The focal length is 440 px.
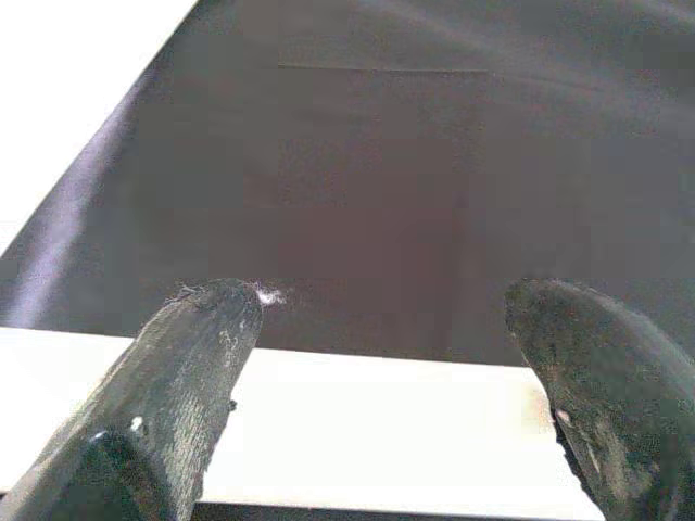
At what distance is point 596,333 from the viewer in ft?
0.236

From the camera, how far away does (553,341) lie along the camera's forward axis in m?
0.084

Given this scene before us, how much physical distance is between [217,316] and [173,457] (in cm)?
2.5

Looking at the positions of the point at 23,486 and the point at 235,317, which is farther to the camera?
the point at 235,317

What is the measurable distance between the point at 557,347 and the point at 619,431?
0.063 feet

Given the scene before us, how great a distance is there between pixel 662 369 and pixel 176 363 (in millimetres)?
71

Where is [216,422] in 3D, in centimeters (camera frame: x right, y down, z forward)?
(-2.3, 3.0, 7.8)

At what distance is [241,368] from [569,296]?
2.61 inches

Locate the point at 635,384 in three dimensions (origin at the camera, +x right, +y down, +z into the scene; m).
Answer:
(0.042, 0.019, 0.063)

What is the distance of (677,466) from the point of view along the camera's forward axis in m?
0.057

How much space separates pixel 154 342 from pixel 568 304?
2.85 inches

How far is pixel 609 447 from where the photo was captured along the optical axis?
68 millimetres

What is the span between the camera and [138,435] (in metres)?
0.057

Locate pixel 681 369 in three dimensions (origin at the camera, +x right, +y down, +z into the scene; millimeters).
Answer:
(47, 16, 61)

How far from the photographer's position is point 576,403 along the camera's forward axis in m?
0.076

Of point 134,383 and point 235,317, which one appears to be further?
point 235,317

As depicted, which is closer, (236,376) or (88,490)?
(88,490)

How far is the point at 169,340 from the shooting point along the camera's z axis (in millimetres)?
69

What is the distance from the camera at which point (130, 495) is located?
0.199ft

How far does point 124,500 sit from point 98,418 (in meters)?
0.012

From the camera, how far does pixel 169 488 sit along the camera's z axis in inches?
2.51
